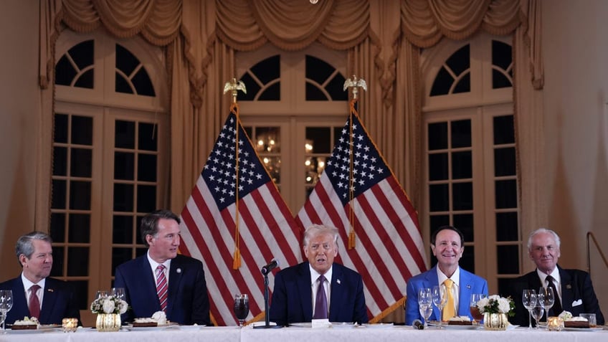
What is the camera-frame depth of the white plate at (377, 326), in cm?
436.3
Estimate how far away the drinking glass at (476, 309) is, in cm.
437.1
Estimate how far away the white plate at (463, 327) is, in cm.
418.8
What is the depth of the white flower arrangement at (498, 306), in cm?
420.3
